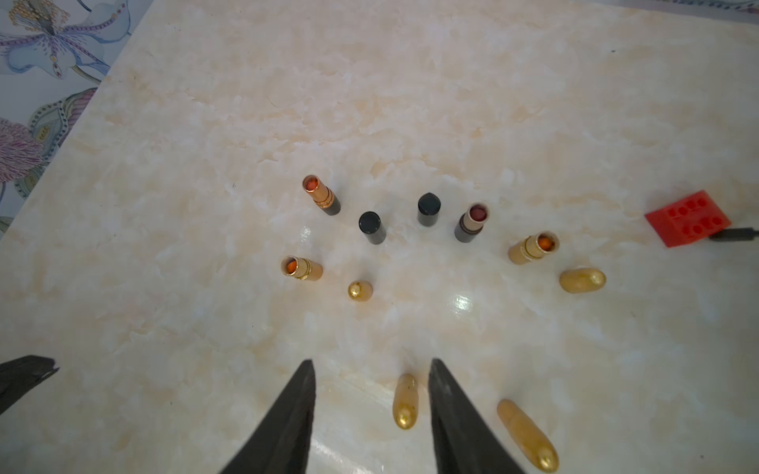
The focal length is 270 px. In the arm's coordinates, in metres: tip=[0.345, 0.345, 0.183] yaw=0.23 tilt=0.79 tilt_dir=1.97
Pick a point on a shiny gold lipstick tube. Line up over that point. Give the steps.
Shiny gold lipstick tube: pixel (539, 245)
Spot straight below the gripper: (402, 341)
Error right in the image ≈ 0.113 m
Error up in the image ≈ 0.071 m
Image right, in the arm's axes = (cos(yaw), sin(yaw)) = (cos(0.23), sin(0.23)) = (0.974, 0.228)
Image up, in the arm's axes = (-sin(yaw), cos(yaw)) = (-0.228, 0.974)
Move = error right × image right + error up × image up = 0.113 × (0.974, 0.228) + 0.071 × (-0.228, 0.974) = (0.094, 0.095) m
Target = tip + move = (0.345, 0.345) + (0.094, 0.095) = (0.439, 0.440) m
Length of the move = √(0.094² + 0.095²) = 0.134 m
Lined up already (within 0.02 m)? 0.134 ≥ 0.02, so no
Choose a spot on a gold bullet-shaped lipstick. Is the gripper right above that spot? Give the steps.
Gold bullet-shaped lipstick: pixel (322, 194)
Spot straight below the gripper: (402, 341)
Error right in the image ≈ -0.069 m
Error up in the image ≈ 0.124 m
Image right, in the arm's axes = (cos(yaw), sin(yaw)) = (cos(0.23), sin(0.23)) = (0.974, 0.228)
Image up, in the arm's axes = (-sin(yaw), cos(yaw)) = (-0.228, 0.974)
Move = error right × image right + error up × image up = -0.069 × (0.974, 0.228) + 0.124 × (-0.228, 0.974) = (-0.095, 0.105) m
Target = tip + move = (0.345, 0.345) + (-0.095, 0.105) = (0.250, 0.450) m
Length of the move = √((-0.095)² + 0.105²) = 0.142 m
Lined up (within 0.02 m)? 0.142 ≥ 0.02, so no
